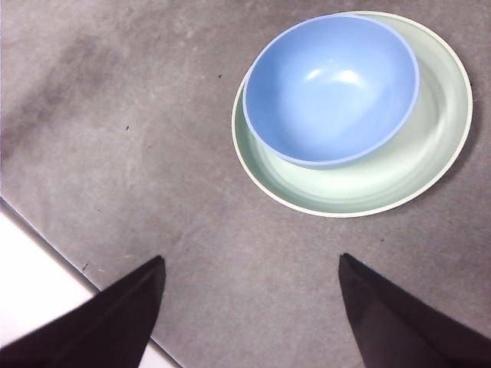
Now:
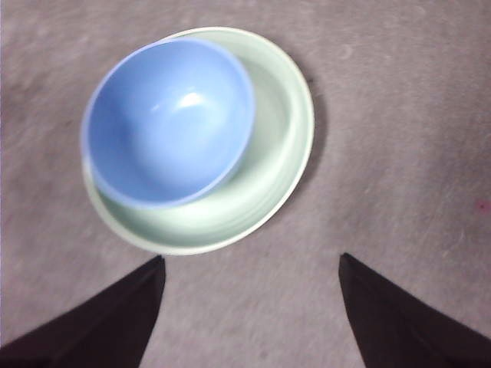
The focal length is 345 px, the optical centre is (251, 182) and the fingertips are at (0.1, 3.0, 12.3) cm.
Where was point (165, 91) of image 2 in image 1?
[321, 64]
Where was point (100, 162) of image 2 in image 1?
[251, 110]
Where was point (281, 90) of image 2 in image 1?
[438, 86]
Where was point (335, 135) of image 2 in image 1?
[486, 144]
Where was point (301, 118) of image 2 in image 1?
[454, 118]
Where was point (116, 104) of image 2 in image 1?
[274, 66]
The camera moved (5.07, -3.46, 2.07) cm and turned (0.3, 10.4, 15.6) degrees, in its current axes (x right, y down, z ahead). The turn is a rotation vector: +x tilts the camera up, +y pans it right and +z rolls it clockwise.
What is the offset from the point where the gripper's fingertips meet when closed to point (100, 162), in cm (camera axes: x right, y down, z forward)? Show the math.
Match in image 1: (251, 110)
Lens distortion: small
Corrected for the turn = (251, 110) rotated by (-0.3, -10.4, -15.6) degrees = (169, 122)
Shift in x = 169 - 100 = 69 px
Pixels from centre = 169 - 251 = -82 px
Depth = (focal length · move right - pixels from centre · move ahead) / shift = (345 · 5.07 - (-82) · 2.07) / 69 = (1749.15 - (-169.74)) / 69 = 1918.89 / 69 = 27.8 cm
Right of the camera = (x - centre x) · depth / focal length = (100 - 251) · 27.8 / 345 = -12.2 cm
Down from the camera = (y - centre y) · depth / focal length = (162 - 182) · 27.8 / 345 = -1.6 cm
From the fingertips = (right, down, depth) - fingertips = (-12.2, -1.6, 27.8) - (0.1, 3.0, 12.3) = (-12.3, -4.6, 15.5) cm
Is that point where the fingertips would close? no
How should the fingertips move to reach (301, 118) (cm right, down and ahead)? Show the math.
Match in image 1: (454, 118)
Lens distortion: small
Corrected for the turn = (454, 118) rotated by (-0.3, -10.4, -15.6) degrees = (356, 85)
Shift in x = 356 - 301 = 55 px
Pixels from centre = 356 - 251 = 105 px
Depth = (focal length · move right - pixels from centre · move ahead) / shift = (345 · 5.07 - 105 · 2.07) / 55 = (1749.15 - 217.35) / 55 = 1531.8 / 55 = 27.9 cm
Right of the camera = (x - centre x) · depth / focal length = (301 - 251) · 27.9 / 345 = 4.0 cm
Down from the camera = (y - centre y) · depth / focal length = (118 - 182) · 27.9 / 345 = -5.2 cm
From the fingertips = (right, down, depth) - fingertips = (4.0, -5.2, 27.9) - (0.1, 3.0, 12.3) = (3.9, -8.2, 15.6) cm
Is that point where the fingertips would close? no
